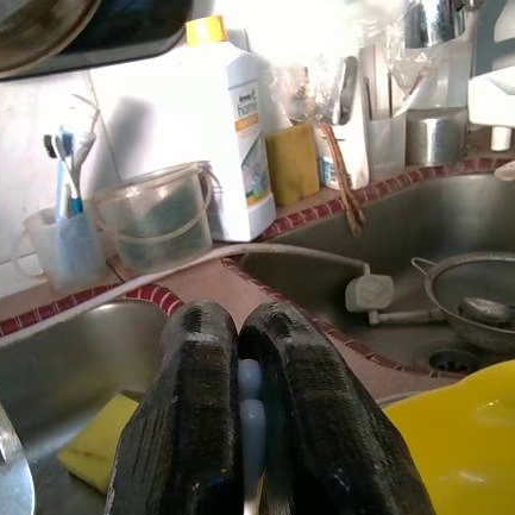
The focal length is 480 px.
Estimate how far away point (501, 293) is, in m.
0.58
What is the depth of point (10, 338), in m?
0.46
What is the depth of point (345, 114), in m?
0.57
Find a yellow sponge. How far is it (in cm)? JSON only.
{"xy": [88, 454], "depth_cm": 47.4}
